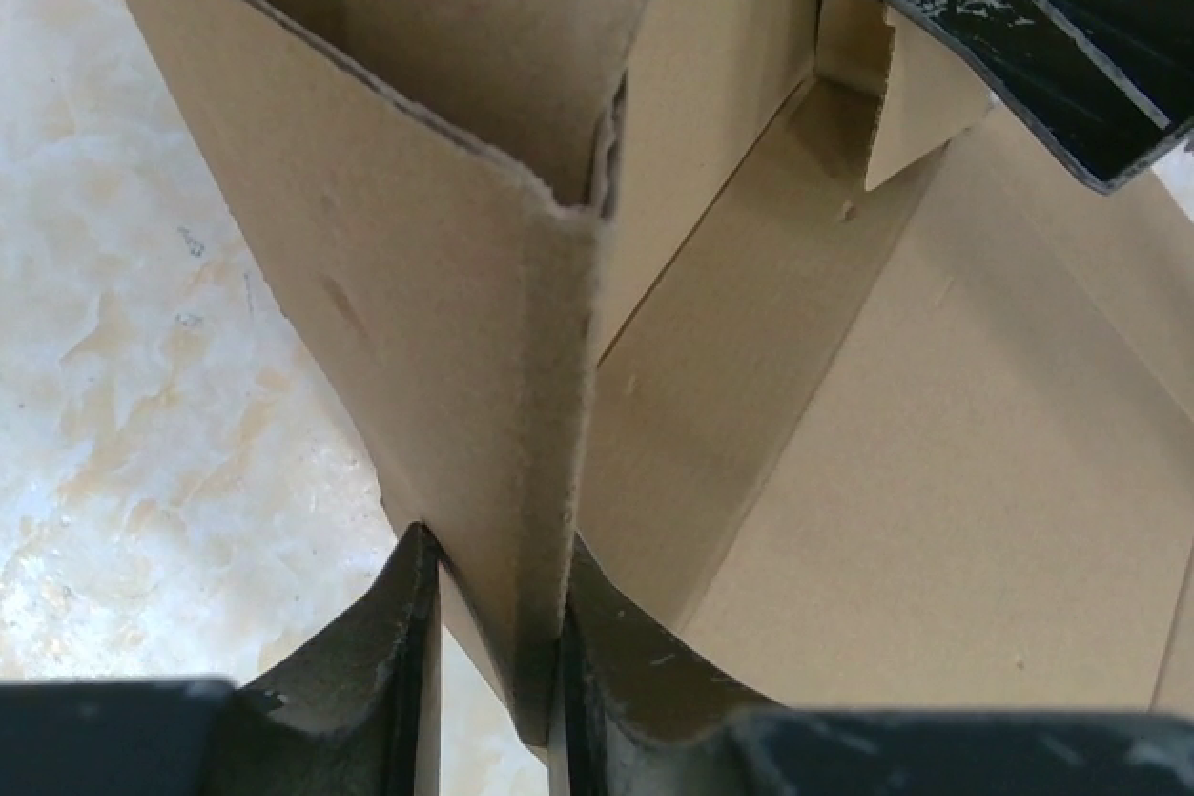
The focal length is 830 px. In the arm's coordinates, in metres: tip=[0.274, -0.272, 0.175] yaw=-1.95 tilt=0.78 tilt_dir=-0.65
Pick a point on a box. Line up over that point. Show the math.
Box: pixel (761, 333)
Going straight down, the gripper lands at: (387, 432)
Offset right in the image ≈ 0.105 m
Offset up in the image ≈ 0.037 m
Image right, in the arm's axes = (cos(yaw), sin(yaw)) = (cos(-1.95), sin(-1.95)) = (-0.370, -0.929)
Image up, in the arm's axes = (-sin(yaw), cos(yaw)) = (0.929, -0.370)
Move = offset right * image right + offset up * image up = 0.105 * (-0.370, -0.929) + 0.037 * (0.929, -0.370) = (-0.004, -0.111) m
Target = tip + move = (0.274, -0.272) + (-0.004, -0.111) = (0.270, -0.383) m
Distance to move = sqrt((-0.004)^2 + (-0.111)^2) = 0.111 m
Lined up before moving (within 0.02 m)? 0.111 >= 0.02, so no
